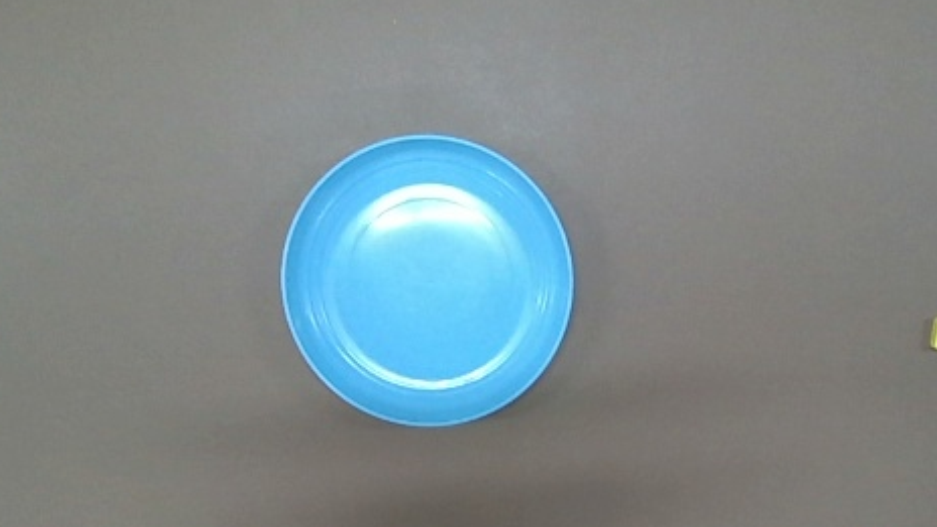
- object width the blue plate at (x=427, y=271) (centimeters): 20
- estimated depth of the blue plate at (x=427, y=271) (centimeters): 55
